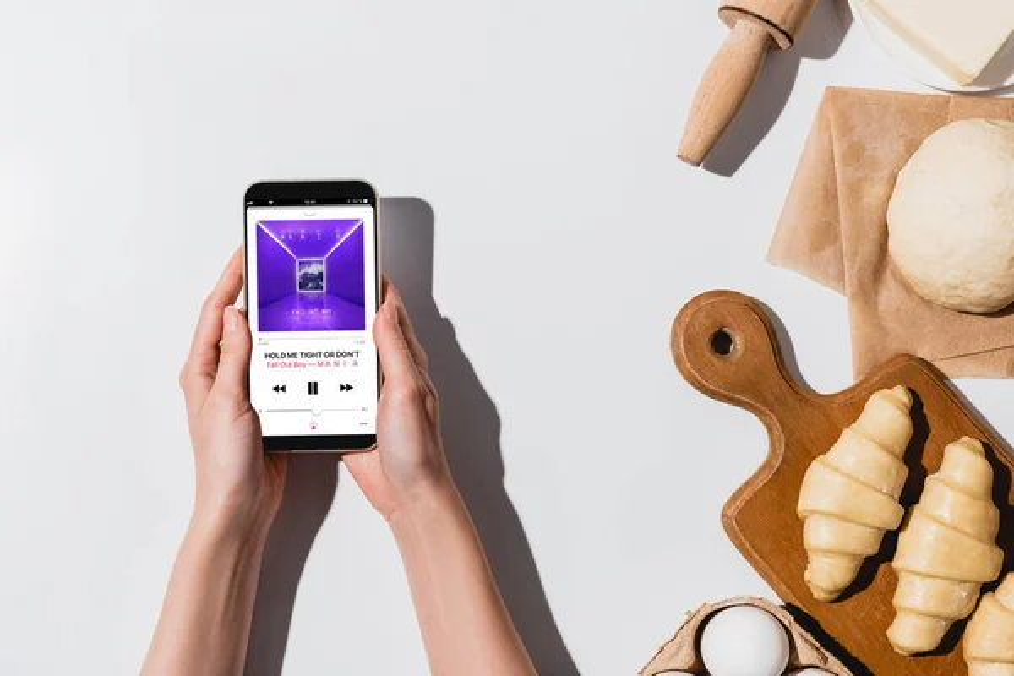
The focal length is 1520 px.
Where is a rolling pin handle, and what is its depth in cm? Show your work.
Pixel: (724, 88)
Edges: (686, 161), (757, 22)
Apparent size = √((757 - 686)² + (161 - 22)²) = 156 px
True size ≈ 8.7 cm
Depth = focal length · true size / apparent size = 1520 · 8.7 / 156 = 84.8 cm
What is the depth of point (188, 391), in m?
0.847
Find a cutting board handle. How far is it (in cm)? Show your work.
Pixel: (734, 355)
Edges: (686, 305), (790, 413)
Apparent size = √((790 - 686)² + (413 - 305)²) = 150 px
True size ≈ 8.4 cm
Depth = focal length · true size / apparent size = 1520 · 8.4 / 150 = 85.1 cm
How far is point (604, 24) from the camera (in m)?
0.884
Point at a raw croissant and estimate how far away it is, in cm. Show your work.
Pixel: (855, 492)
Edges: (815, 597), (898, 386)
Apparent size = √((898 - 815)² + (597 - 386)²) = 227 px
True size ≈ 12.3 cm
Depth = focal length · true size / apparent size = 1520 · 12.3 / 227 = 82.4 cm
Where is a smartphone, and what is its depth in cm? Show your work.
Pixel: (315, 313)
Edges: (308, 181), (318, 448)
Apparent size = √((318 - 308)² + (448 - 181)²) = 267 px
True size ≈ 14.7 cm
Depth = focal length · true size / apparent size = 1520 · 14.7 / 267 = 83.7 cm
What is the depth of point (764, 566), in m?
0.853
